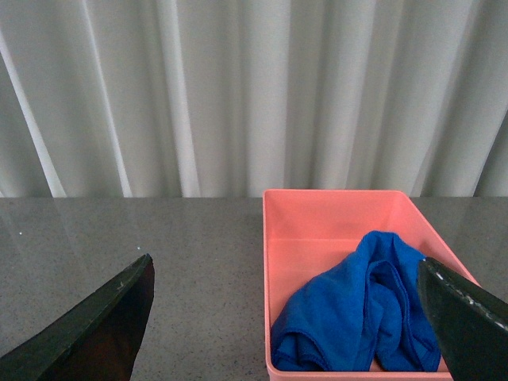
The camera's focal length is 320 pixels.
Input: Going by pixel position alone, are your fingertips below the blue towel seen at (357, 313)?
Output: no
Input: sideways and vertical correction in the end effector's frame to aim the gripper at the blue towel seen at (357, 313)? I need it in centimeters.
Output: right by 11.1, then down by 23.3
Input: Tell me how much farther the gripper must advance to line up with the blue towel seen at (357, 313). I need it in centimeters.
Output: 17.2
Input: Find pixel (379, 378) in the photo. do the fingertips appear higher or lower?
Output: higher
